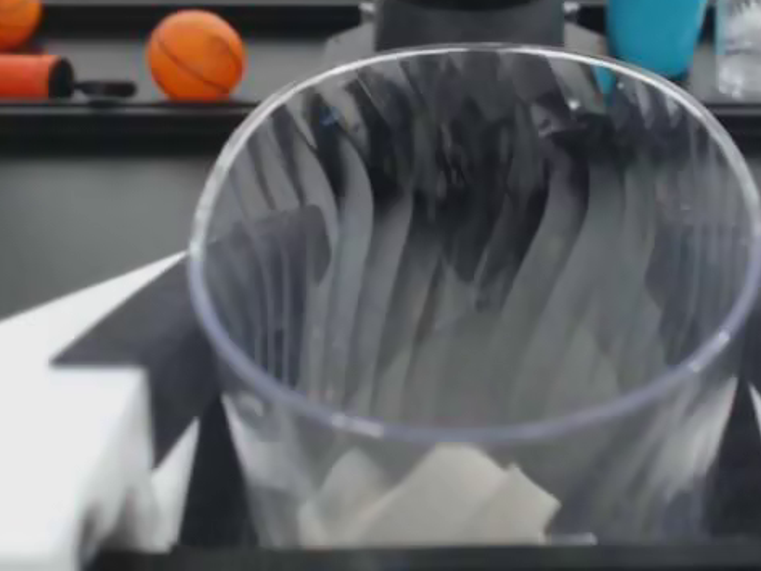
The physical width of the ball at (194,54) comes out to 6 centimetres.
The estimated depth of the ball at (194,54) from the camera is 65 centimetres.
